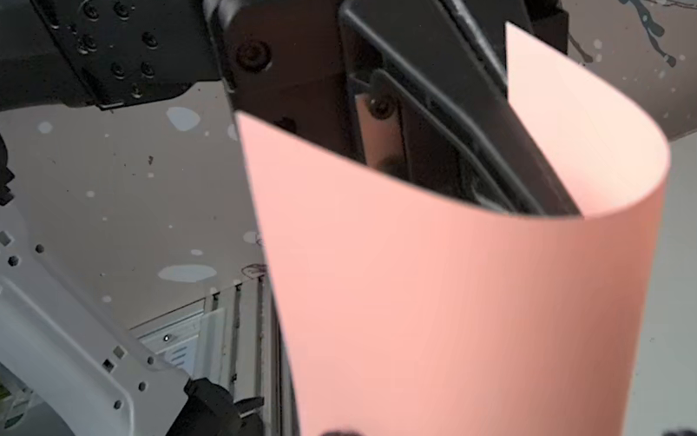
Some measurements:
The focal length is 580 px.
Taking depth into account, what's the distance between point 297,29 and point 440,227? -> 8.5 cm.
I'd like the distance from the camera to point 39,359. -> 47.4 cm.
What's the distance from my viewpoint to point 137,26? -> 25.4 cm.
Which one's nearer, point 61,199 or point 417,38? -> Point 417,38.
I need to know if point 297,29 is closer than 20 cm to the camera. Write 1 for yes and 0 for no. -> 1
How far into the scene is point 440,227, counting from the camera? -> 7.5 cm.
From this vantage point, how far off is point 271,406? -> 69.8 cm.
